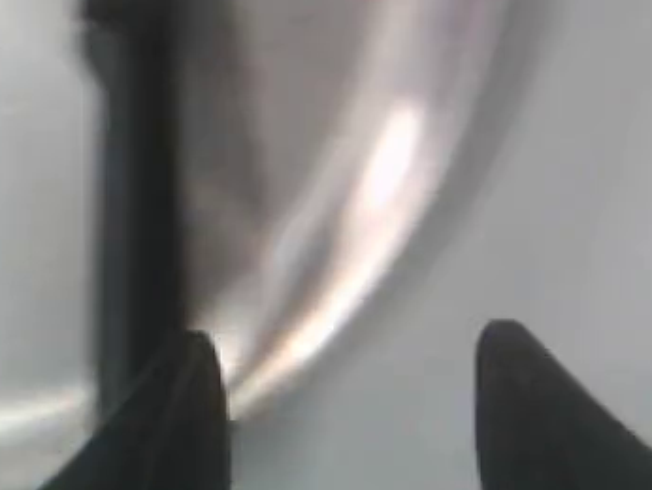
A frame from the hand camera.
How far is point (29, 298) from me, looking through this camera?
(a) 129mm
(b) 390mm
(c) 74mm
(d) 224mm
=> (d)
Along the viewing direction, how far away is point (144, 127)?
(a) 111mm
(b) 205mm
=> (b)
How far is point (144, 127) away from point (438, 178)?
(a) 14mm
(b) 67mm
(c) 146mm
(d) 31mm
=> (b)
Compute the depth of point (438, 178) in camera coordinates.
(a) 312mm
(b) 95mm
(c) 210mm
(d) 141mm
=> (c)
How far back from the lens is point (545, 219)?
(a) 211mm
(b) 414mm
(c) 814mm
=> (a)
